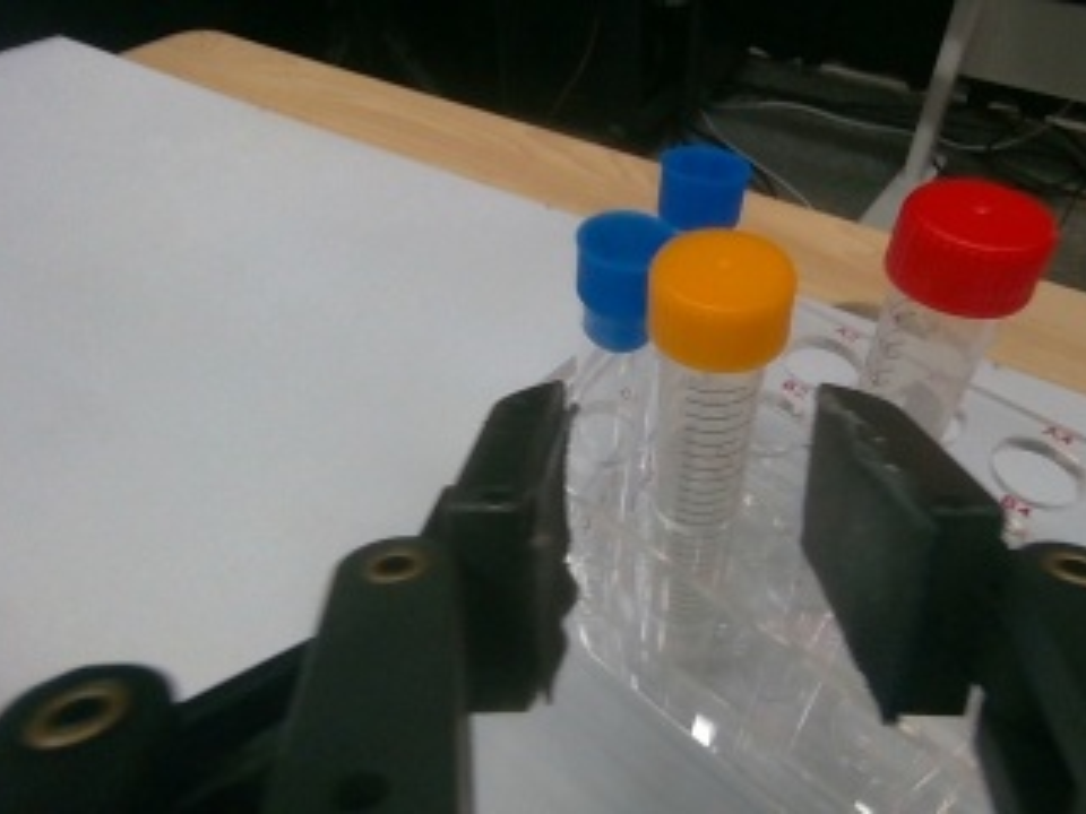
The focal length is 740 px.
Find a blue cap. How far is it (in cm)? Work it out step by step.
Pixel: (619, 235)
Endpoints: (598, 343), (631, 212)
Apparent size = √((631 - 598)² + (343 - 212)²) = 135 px
True size ≈ 2.3 cm
Depth = focal length · true size / apparent size = 740 · 2.3 / 135 = 12.6 cm
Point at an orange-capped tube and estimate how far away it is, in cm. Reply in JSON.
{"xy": [724, 279], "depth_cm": 10.4}
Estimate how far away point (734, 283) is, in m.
0.104
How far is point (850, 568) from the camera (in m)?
0.086
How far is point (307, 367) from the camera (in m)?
0.265
